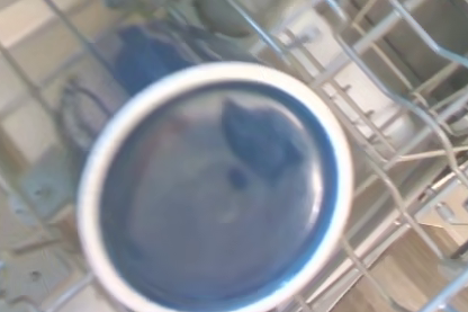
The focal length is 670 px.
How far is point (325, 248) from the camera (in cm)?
21.0
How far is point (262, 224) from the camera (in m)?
0.208
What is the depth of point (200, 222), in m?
0.204
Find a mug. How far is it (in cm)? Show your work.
Location: (216, 190)
Endpoints: (94, 271), (336, 117)
Span in pixels = sqrt((336 - 94)**2 + (271 - 117)**2) = 287 px
True span ~ 8.3 cm
Distance = focal length * true span / span in pixels = 670 * 8.3 / 287 = 19.4 cm
